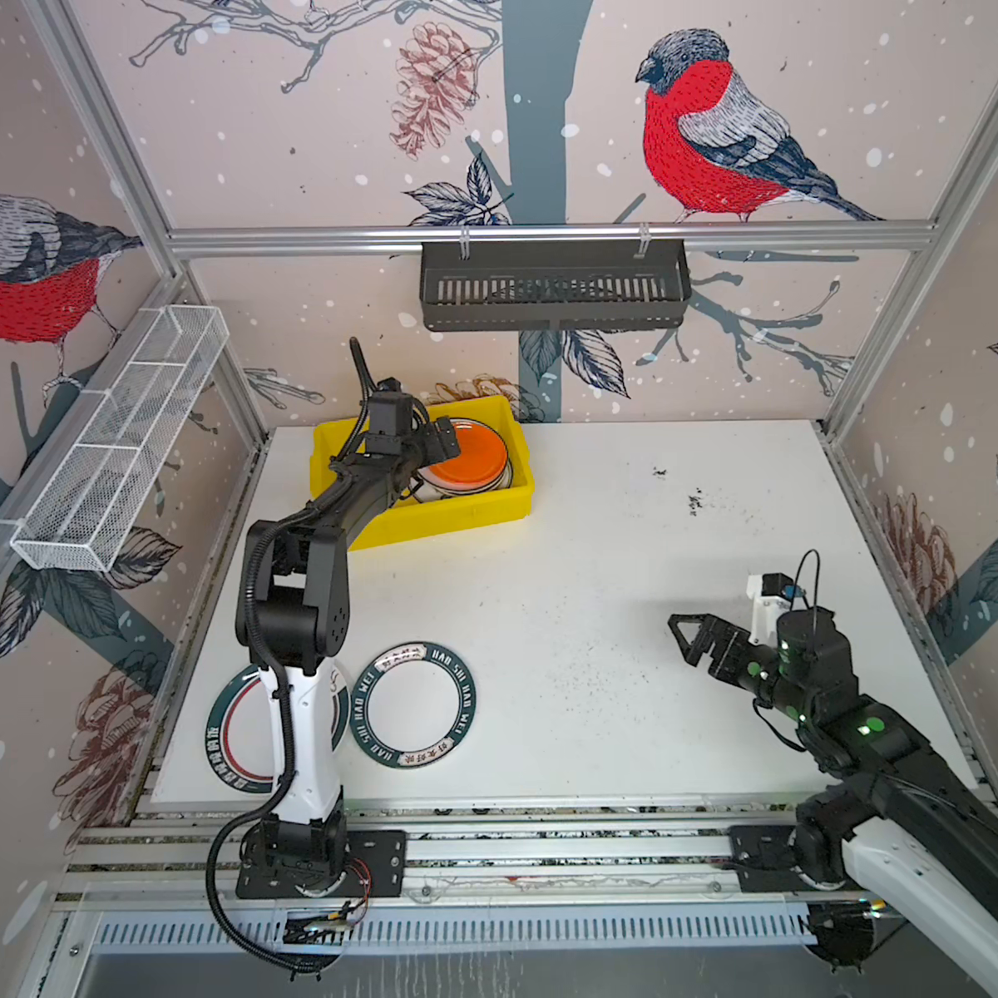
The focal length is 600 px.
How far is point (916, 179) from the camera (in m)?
0.915
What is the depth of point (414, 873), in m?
0.747
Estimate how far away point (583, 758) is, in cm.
83.8
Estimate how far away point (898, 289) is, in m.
1.040
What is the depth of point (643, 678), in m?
0.904
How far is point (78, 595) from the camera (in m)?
0.789
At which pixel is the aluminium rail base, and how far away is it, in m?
(478, 876), 0.735 m
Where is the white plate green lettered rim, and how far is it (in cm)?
(412, 704), 87.0 cm
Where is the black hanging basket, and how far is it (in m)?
(465, 289), 0.969 m
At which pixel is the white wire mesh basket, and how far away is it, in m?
(91, 497), 0.733 m
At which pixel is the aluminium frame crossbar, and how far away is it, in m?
(458, 234), 0.940 m
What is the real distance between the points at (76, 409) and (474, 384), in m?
0.673
